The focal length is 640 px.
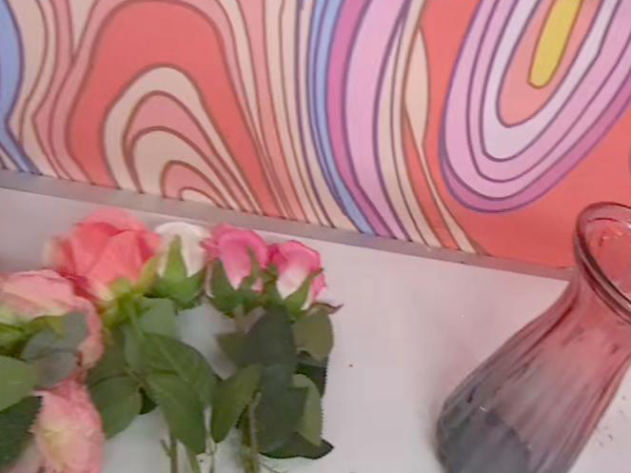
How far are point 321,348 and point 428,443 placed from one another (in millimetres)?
109

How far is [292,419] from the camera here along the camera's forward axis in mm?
443

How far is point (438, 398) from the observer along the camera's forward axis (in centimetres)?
51.5

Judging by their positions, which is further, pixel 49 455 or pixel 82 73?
pixel 82 73

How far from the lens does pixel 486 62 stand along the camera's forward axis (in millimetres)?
549

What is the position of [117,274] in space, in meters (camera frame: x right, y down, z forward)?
(-0.122, 0.025, 0.448)

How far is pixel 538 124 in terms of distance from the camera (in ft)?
1.935

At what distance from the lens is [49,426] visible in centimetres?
36.7

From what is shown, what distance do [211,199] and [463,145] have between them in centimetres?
23.9

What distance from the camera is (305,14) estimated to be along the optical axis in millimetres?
517

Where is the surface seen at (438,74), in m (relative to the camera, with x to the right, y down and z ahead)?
(0.110, -0.130, 0.554)

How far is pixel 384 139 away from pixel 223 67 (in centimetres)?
14.9

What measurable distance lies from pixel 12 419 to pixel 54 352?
0.160 feet

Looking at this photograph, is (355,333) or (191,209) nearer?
(355,333)

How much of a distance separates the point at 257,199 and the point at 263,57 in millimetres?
133

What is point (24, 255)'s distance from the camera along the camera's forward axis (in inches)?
20.07

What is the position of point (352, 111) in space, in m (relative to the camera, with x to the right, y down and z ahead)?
(0.038, -0.101, 0.572)

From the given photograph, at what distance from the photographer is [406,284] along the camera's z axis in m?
0.599

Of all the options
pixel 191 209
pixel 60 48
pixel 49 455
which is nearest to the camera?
pixel 49 455

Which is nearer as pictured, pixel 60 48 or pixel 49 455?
pixel 49 455

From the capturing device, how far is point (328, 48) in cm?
53.5

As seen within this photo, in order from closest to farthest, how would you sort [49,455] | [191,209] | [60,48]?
1. [49,455]
2. [60,48]
3. [191,209]

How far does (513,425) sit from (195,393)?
20.6 centimetres
